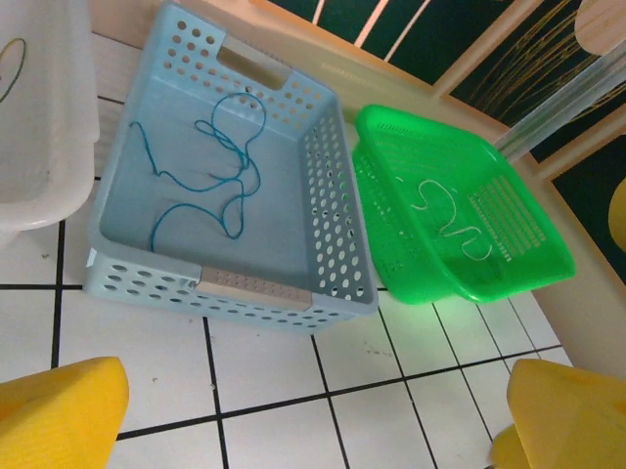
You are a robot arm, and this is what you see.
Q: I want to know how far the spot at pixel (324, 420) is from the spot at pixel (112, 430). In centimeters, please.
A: 26 centimeters
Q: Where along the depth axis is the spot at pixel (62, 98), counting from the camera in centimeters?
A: 22 centimeters
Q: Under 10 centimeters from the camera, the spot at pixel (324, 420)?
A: Nope
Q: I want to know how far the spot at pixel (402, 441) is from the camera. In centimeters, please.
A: 35 centimeters
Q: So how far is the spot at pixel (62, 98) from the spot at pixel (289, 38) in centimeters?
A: 32 centimeters
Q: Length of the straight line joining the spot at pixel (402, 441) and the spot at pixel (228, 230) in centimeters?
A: 25 centimeters
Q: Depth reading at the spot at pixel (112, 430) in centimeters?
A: 9 centimeters
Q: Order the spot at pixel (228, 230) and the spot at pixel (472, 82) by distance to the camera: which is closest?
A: The spot at pixel (228, 230)
